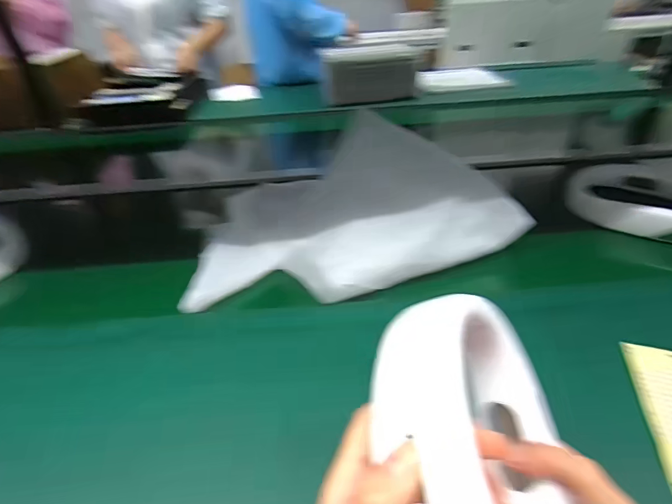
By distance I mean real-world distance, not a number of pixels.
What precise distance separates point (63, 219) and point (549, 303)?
6.392ft

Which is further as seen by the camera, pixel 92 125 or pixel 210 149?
pixel 210 149

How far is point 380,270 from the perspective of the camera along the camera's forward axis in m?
0.558

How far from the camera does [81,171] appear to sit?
5.360ft

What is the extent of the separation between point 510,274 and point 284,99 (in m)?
1.107

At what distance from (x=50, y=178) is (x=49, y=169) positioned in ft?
0.126

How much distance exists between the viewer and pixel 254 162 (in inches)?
79.99

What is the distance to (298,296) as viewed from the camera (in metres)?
0.576

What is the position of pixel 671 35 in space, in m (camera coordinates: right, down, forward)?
(1.130, -0.730, 1.233)

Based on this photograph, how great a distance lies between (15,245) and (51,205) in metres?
1.212

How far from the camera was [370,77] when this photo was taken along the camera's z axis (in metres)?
1.195

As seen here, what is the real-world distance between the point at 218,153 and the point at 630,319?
192.0 centimetres

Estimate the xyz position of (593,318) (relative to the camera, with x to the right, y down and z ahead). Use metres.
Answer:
(0.472, 0.121, 0.670)

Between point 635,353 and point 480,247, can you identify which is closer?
point 635,353

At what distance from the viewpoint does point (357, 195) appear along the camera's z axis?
1.948 feet

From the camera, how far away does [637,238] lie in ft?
1.994

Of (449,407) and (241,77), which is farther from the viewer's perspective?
(241,77)

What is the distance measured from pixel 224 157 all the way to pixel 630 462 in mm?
1982

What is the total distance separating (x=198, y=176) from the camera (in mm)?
2077

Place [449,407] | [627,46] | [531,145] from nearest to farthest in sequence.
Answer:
[449,407] < [627,46] < [531,145]

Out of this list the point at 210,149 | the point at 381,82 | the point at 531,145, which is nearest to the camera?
the point at 381,82

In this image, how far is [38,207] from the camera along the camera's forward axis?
1593 millimetres

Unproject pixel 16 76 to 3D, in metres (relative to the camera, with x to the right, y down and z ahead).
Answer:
(-1.036, -0.569, 1.187)
